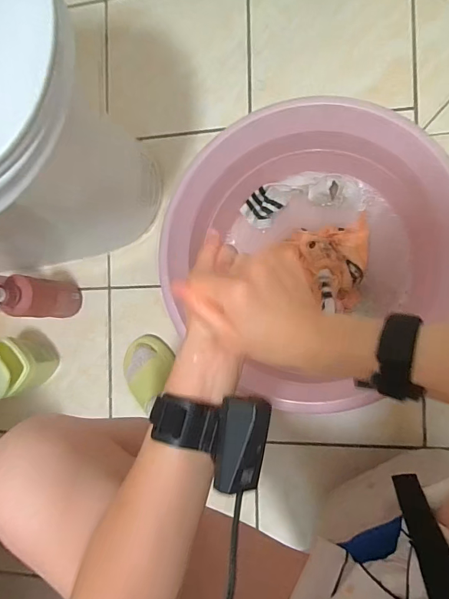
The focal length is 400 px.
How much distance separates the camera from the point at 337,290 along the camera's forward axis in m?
0.664

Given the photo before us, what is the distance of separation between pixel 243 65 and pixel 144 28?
25.5 cm

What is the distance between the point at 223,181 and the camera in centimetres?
66.6

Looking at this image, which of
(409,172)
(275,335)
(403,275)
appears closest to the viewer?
(275,335)

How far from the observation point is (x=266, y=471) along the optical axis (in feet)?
2.515

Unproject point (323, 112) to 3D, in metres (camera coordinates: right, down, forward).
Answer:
(0.154, -0.283, 0.609)

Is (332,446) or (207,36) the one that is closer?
(332,446)

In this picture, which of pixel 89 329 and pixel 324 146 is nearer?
pixel 324 146

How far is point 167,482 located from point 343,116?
1.842 ft

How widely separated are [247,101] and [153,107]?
20.2 cm

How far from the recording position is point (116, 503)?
299 mm

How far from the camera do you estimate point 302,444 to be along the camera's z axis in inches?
30.14

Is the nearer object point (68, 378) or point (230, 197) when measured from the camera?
point (230, 197)

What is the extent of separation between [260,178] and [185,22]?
408 millimetres

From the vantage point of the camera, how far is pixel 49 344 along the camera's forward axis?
876 millimetres

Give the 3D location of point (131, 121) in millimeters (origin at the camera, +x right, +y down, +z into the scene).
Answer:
(-190, -373, 880)

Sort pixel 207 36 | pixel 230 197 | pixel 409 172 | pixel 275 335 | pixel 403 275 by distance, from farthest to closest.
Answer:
pixel 207 36
pixel 230 197
pixel 403 275
pixel 409 172
pixel 275 335

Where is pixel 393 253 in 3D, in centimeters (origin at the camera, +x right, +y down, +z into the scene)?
(30.9, -8.3, 70.4)

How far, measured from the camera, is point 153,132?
858 millimetres

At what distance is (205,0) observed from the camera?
867 millimetres

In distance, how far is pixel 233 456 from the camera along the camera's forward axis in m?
0.277

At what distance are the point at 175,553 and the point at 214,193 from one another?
0.526 m

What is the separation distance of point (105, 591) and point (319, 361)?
8.27 inches
